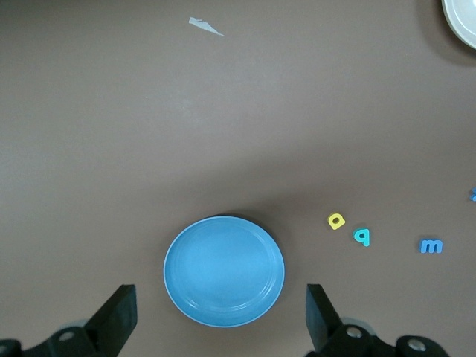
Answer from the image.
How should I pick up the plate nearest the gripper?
Grip it by the rim.
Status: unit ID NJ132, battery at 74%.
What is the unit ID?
The unit ID is NJ132.
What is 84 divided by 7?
12
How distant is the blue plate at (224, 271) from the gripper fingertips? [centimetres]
33.7 centimetres
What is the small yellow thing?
A toy letter.
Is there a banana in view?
No, there is no banana in view.
